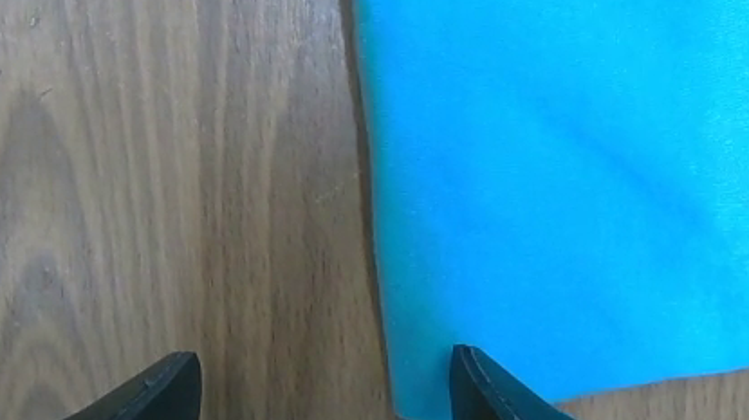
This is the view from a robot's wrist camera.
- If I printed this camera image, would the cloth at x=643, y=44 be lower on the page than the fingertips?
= no
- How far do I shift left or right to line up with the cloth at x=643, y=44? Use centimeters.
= right: 7.1
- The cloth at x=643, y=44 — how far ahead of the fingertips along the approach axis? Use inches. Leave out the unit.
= 2.4
